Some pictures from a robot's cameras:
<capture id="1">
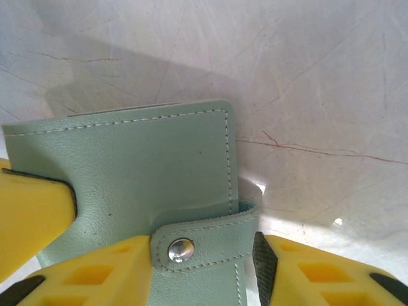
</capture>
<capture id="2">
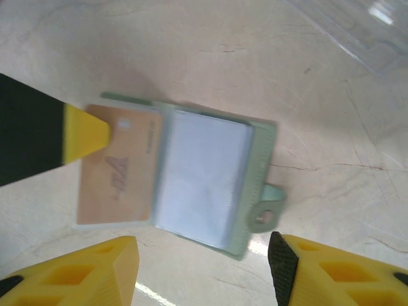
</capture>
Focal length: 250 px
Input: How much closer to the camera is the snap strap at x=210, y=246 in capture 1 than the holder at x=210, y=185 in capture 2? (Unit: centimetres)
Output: 9.6
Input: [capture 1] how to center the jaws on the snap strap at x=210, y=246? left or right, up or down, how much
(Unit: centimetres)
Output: 0.2 to the right / 0.1 up
